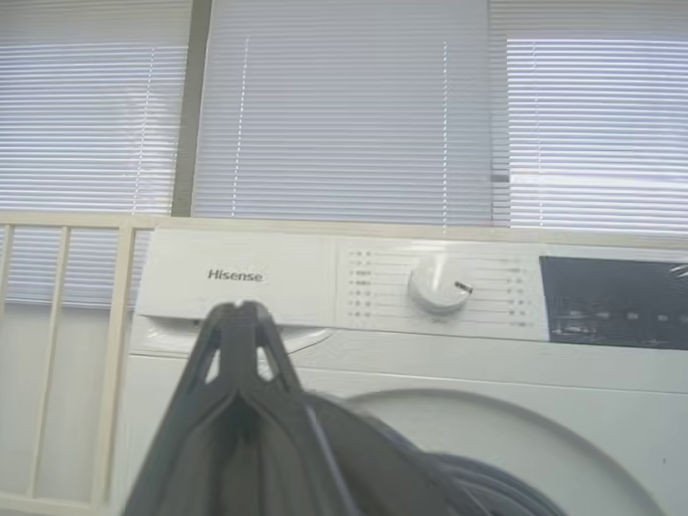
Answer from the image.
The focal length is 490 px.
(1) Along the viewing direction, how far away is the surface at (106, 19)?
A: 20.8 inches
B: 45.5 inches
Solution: B: 45.5 inches
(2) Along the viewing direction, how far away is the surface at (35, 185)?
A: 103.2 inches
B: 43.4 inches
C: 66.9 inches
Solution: B: 43.4 inches
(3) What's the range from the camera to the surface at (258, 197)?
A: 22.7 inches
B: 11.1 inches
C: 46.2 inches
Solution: C: 46.2 inches
